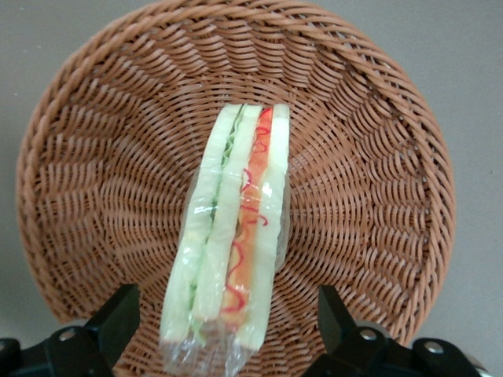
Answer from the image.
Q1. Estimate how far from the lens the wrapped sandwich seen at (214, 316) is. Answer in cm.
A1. 13.3

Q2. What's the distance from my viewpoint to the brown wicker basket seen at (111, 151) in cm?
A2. 24.1

